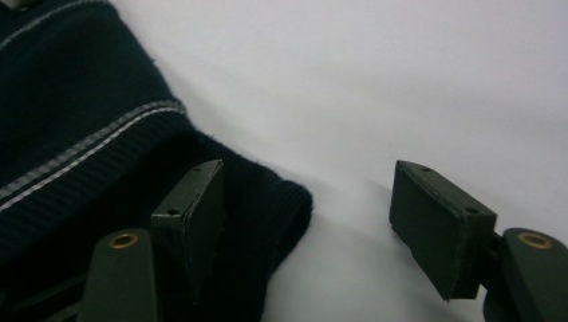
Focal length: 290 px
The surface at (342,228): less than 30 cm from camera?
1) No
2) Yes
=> 2
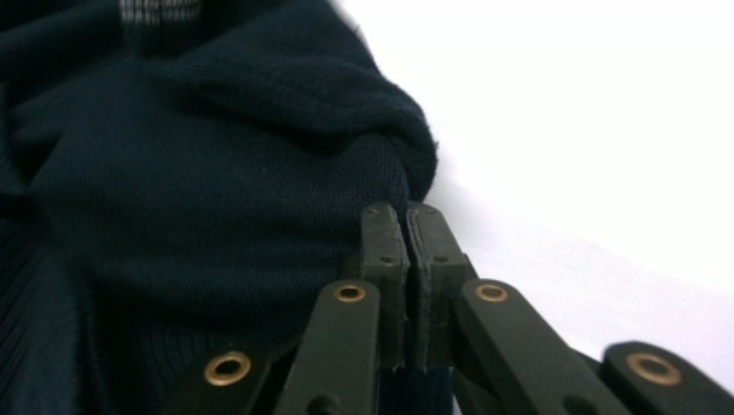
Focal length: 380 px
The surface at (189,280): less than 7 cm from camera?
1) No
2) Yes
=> 1
